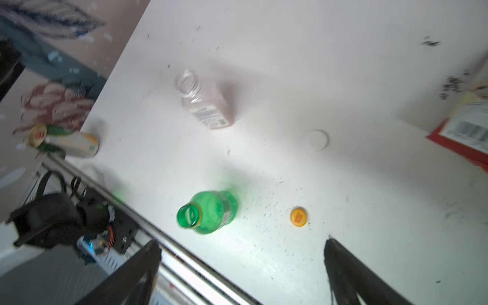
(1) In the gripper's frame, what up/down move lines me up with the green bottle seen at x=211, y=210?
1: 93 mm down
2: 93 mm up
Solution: 1
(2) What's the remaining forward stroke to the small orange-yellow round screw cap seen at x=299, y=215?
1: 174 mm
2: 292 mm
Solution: 1
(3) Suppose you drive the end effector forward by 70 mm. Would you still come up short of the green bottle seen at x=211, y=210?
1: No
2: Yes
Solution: 2
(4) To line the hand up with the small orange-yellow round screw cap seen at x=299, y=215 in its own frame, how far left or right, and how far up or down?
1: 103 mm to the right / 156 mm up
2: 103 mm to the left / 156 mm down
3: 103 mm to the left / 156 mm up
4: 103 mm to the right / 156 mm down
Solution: 4
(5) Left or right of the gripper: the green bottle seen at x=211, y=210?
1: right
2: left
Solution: 2
